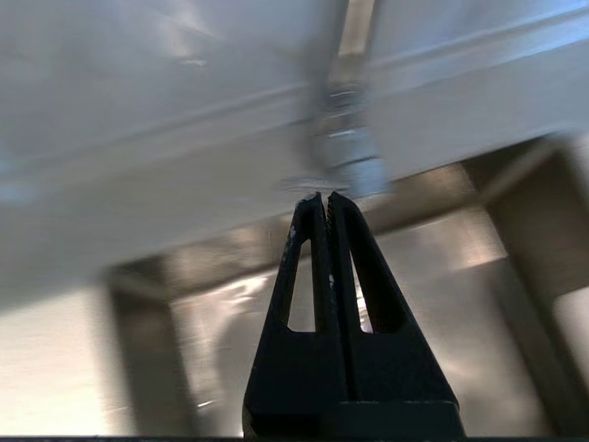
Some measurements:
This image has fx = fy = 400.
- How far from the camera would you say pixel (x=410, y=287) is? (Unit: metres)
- Around 0.602 m
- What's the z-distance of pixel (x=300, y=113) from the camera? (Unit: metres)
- Around 0.361 m
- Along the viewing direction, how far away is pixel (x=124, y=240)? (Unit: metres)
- Around 0.340 m
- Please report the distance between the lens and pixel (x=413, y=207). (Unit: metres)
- Around 0.512 m
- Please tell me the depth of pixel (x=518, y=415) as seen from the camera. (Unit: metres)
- Around 0.547 m
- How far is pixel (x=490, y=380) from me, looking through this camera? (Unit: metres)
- Around 0.567 m
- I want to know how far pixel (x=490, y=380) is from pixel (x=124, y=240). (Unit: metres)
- Around 0.526 m
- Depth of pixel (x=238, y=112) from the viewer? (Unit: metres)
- Around 0.337 m
